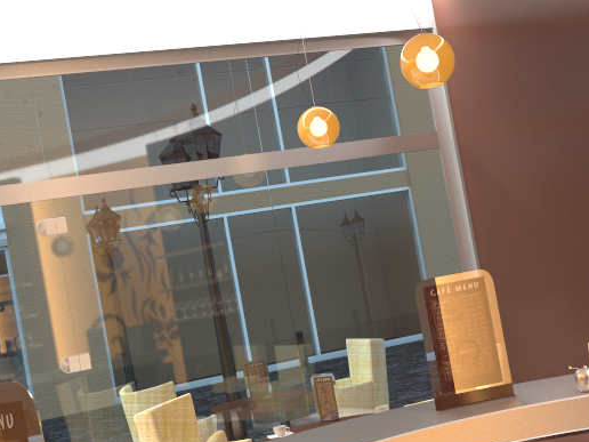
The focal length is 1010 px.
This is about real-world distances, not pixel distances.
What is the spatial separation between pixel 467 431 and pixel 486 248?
5.46 meters

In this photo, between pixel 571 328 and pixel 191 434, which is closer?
pixel 191 434

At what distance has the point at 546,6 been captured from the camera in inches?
273

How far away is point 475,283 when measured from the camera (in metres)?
3.20

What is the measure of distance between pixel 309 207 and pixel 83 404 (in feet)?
7.51

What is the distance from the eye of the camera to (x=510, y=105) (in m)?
7.57

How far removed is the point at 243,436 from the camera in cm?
770

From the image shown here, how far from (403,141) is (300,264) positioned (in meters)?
1.38

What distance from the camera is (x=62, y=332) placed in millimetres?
7393

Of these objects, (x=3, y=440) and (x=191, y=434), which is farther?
(x=191, y=434)

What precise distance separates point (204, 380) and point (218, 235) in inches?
43.6

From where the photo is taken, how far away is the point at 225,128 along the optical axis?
794cm

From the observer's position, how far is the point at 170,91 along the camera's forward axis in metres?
7.84

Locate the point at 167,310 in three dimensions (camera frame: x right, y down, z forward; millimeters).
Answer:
(-948, 668, 7639)

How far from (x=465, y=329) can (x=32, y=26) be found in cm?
524

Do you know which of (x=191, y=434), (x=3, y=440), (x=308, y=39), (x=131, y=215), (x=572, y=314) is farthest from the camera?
(x=308, y=39)

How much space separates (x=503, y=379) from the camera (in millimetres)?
3182

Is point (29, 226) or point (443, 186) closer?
point (29, 226)

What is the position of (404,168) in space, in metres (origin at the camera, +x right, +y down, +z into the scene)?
(0.92, -0.43, 8.38)

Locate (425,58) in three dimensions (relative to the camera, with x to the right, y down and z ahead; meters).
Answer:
(0.69, -0.85, 5.32)

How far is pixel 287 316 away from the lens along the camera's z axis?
7917mm

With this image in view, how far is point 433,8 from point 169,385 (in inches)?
149

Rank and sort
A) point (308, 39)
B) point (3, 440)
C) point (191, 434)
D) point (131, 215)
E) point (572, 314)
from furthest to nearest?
point (308, 39) > point (131, 215) > point (572, 314) > point (191, 434) > point (3, 440)
